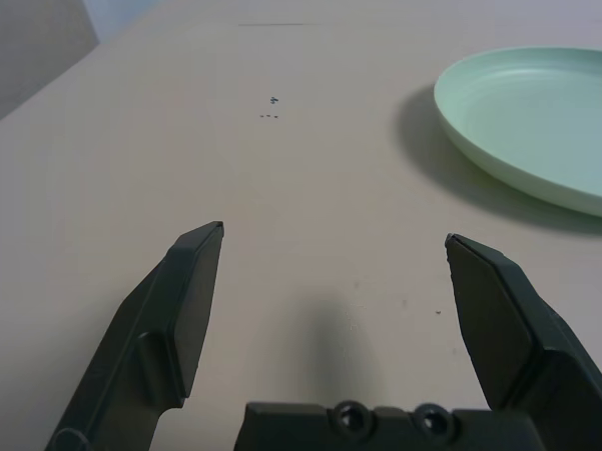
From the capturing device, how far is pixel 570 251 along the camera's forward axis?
0.662ft

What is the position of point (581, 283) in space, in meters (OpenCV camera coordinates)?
(0.134, 0.028, 0.187)

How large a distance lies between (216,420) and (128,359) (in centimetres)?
10.5

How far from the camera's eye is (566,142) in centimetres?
25.6

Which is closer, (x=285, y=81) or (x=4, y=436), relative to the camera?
(x=4, y=436)

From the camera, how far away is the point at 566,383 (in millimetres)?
76

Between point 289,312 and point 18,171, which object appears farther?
point 18,171

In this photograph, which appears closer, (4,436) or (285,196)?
(4,436)

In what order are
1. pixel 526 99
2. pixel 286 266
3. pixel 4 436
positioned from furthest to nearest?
1. pixel 526 99
2. pixel 286 266
3. pixel 4 436

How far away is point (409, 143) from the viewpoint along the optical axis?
0.280 m

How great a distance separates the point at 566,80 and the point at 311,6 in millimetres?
319

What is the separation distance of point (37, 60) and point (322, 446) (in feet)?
2.114

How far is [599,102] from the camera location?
276mm

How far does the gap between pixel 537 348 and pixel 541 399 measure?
0.012 m

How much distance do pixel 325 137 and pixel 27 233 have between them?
209 millimetres

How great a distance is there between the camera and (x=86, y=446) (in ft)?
0.199

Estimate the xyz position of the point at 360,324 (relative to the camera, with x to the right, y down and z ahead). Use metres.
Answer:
(0.028, 0.046, 0.186)

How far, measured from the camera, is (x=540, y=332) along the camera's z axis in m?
0.080

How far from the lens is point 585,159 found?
0.241m

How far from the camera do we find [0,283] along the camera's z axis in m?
0.220

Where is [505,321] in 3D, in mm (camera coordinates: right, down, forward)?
(47, 22, 90)

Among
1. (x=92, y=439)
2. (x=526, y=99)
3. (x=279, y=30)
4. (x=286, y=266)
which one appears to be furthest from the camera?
(x=279, y=30)

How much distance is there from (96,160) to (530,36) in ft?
1.307
